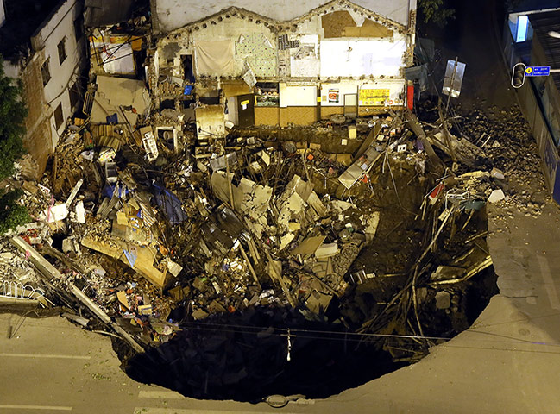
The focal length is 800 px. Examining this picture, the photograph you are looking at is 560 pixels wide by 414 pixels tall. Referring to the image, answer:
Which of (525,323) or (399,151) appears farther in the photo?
(399,151)

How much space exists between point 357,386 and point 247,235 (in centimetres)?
690

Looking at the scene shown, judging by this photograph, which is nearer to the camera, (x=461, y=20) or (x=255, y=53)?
(x=255, y=53)

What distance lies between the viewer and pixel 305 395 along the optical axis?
24.2m

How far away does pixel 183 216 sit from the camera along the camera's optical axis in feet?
92.0

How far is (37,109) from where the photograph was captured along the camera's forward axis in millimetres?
27391

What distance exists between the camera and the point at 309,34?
29984 mm

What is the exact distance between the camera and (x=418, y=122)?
99.9ft

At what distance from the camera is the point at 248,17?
29.8 meters

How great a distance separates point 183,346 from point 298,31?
40.5ft

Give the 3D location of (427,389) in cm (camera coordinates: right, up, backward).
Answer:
(427, -528, -2320)

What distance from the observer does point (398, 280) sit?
27469 millimetres

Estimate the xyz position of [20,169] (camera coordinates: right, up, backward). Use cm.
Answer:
(-869, 126, -2686)

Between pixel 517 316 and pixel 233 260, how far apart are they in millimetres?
9601

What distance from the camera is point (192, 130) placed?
101 feet

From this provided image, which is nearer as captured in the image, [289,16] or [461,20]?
[289,16]

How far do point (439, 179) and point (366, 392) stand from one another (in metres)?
8.70

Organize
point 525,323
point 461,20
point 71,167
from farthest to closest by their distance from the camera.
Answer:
point 461,20 → point 71,167 → point 525,323

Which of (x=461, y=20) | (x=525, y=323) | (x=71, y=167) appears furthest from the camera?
(x=461, y=20)

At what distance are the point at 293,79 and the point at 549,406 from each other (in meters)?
15.2

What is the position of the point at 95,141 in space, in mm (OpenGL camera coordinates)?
(-6847, 2416, -29750)

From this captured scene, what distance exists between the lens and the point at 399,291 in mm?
27078

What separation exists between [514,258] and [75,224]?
578 inches
